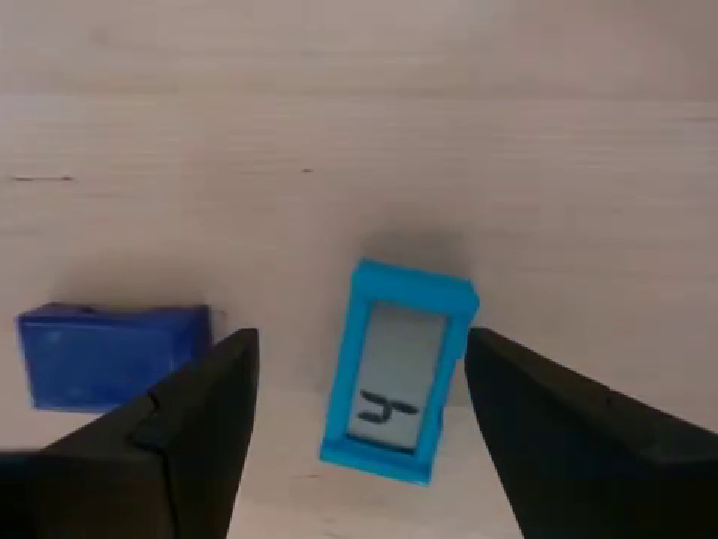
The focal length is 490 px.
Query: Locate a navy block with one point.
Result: (115, 355)
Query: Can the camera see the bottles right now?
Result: No
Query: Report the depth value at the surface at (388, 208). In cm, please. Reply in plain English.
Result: The depth of the surface at (388, 208) is 14.4 centimeters.
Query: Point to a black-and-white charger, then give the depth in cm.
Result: This photo doesn't show any black-and-white charger.
